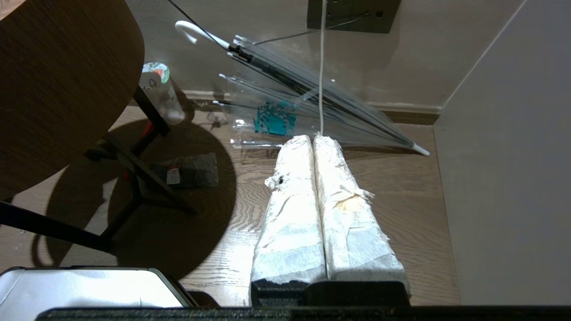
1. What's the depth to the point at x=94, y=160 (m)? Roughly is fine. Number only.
0.84
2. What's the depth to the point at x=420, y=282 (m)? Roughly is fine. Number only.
0.70
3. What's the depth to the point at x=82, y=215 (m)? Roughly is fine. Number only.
0.77
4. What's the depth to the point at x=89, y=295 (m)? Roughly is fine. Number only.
0.44
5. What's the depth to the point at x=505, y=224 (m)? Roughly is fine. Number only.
0.54
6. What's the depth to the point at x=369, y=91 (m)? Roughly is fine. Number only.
0.80
